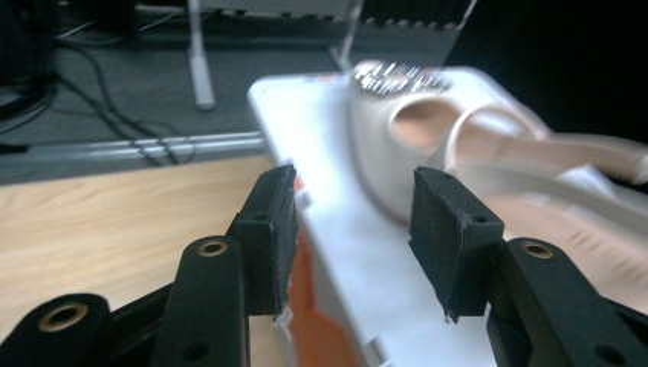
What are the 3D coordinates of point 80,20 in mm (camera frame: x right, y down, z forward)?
(-1111, -744, 1499)

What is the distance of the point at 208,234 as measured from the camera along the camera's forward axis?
34.6 cm

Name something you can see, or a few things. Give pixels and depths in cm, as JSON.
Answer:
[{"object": "grey stand", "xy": [336, 214], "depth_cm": 17.9}]

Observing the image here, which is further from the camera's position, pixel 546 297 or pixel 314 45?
pixel 314 45

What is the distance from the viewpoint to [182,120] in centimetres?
127.8

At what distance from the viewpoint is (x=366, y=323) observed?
0.14 m

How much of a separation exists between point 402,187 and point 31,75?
61.65 inches

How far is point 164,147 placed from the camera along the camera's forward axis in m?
1.18

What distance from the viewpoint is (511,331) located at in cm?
6.6

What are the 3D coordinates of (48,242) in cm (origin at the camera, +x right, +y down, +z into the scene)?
(-25.7, 5.4, 30.6)

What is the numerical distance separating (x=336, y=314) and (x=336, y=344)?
0.03 m

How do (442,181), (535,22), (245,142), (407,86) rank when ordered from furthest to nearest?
(245,142)
(535,22)
(407,86)
(442,181)

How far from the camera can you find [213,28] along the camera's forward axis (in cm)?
177.0

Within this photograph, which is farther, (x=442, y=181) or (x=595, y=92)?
(x=595, y=92)

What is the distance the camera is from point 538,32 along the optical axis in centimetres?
73.6

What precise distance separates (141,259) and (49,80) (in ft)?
4.49

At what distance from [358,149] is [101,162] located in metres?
1.18

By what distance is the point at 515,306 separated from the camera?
0.06 m
